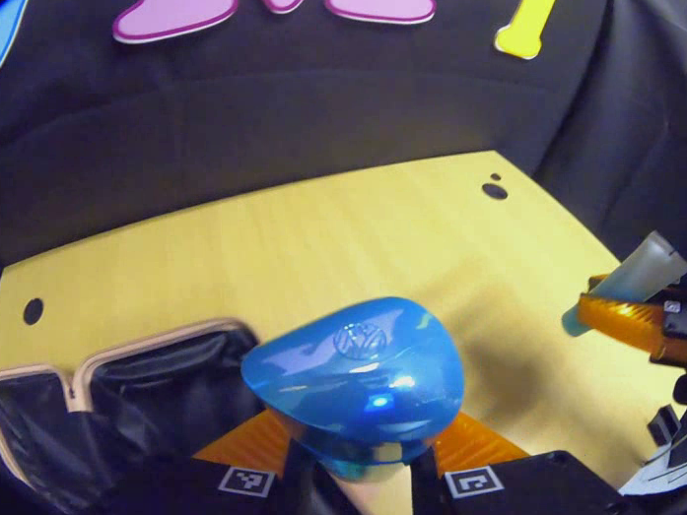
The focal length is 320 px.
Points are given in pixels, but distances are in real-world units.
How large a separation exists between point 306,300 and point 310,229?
13.1cm

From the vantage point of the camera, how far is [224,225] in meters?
0.46

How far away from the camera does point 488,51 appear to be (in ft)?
1.19

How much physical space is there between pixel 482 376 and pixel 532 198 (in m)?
0.45

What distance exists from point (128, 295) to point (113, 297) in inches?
1.08

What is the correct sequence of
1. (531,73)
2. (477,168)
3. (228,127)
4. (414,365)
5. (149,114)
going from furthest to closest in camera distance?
(477,168) → (531,73) → (228,127) → (149,114) → (414,365)

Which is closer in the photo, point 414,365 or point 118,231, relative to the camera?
point 414,365

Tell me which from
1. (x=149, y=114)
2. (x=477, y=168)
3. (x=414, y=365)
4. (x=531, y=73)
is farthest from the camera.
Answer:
(x=477, y=168)

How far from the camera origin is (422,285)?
1.365 feet

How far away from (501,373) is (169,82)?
21.28 inches

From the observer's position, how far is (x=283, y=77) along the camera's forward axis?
31.0cm

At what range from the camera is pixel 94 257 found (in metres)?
0.39

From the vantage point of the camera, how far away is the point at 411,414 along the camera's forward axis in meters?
0.06

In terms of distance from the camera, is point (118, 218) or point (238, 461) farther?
point (118, 218)

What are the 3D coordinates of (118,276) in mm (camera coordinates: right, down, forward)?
(-336, 34, 383)

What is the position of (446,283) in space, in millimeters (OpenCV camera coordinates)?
(143, 41, 419)

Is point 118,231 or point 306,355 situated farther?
point 118,231

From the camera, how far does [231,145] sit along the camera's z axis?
370 mm

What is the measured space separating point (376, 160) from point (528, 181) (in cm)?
37.3

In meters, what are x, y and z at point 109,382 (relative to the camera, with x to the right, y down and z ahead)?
(-0.253, 0.153, 0.244)

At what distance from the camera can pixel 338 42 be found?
291mm

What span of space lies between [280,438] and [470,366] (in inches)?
12.24

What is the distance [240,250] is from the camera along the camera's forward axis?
433 millimetres
